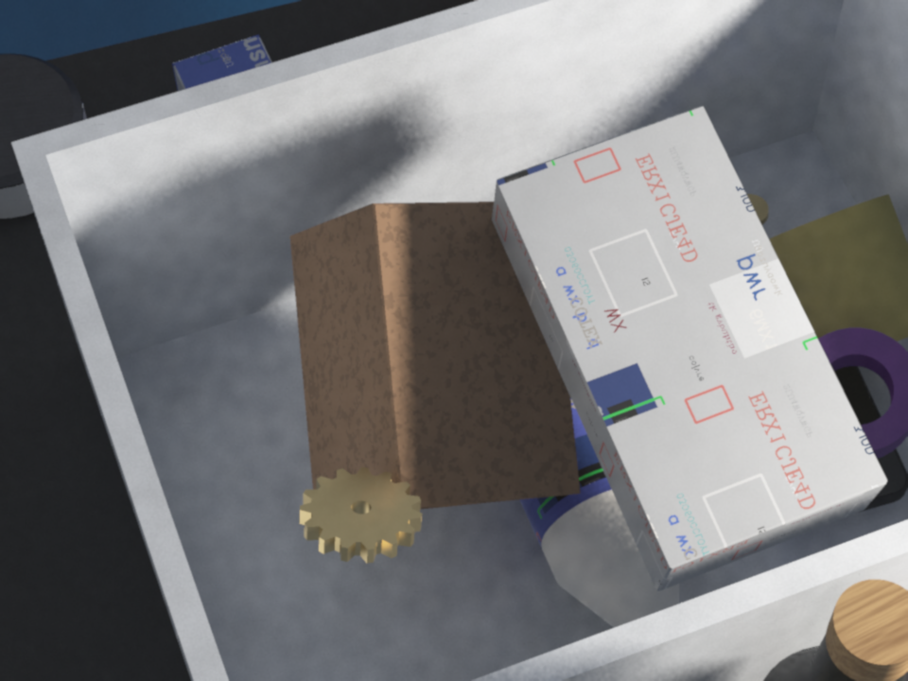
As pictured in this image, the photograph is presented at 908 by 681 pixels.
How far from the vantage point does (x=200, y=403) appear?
0.96 metres

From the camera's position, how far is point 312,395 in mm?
873

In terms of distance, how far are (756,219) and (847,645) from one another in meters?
0.21

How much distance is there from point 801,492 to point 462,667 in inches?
7.90

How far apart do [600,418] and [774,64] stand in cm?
27.7

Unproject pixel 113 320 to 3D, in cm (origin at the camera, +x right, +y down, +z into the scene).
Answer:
(-16.0, -1.0, 94.6)

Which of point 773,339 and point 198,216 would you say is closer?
point 773,339

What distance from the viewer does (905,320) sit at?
901mm

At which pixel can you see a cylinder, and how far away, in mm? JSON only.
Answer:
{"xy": [849, 269], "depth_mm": 900}

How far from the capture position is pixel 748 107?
3.276 feet

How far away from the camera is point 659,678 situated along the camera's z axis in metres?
0.75

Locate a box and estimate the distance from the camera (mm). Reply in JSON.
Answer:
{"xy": [684, 347], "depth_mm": 780}

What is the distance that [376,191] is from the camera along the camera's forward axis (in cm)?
93.9

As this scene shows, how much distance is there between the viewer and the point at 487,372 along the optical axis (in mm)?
830

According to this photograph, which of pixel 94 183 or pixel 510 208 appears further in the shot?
pixel 94 183

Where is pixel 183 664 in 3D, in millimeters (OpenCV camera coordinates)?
(-120, 144, 895)

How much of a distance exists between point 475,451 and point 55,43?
1248 millimetres

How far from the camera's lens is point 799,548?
3.012ft

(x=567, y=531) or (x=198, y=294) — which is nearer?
(x=567, y=531)
